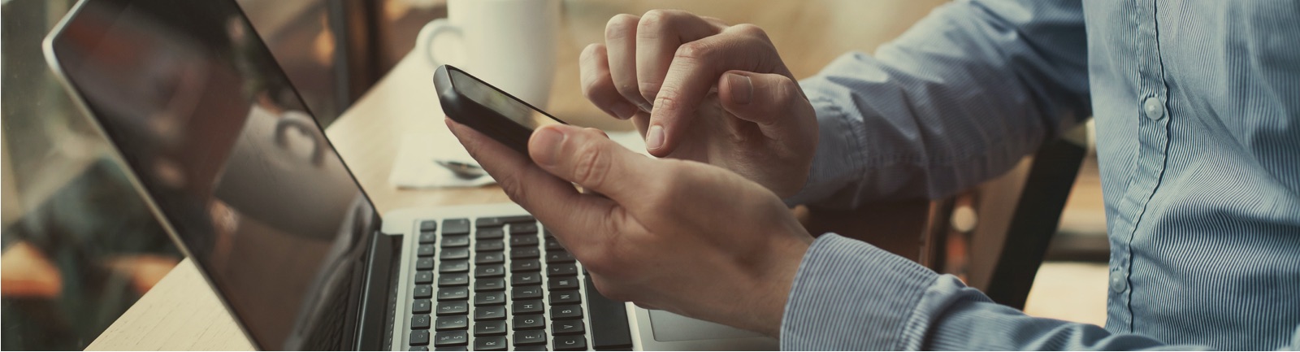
Tell me which of the trackpad and the white napkin is more distant from the lens.
the white napkin

Of the smartphone @ [487, 108] and the shirt cuff @ [831, 154], which one is farther from the camera?
the shirt cuff

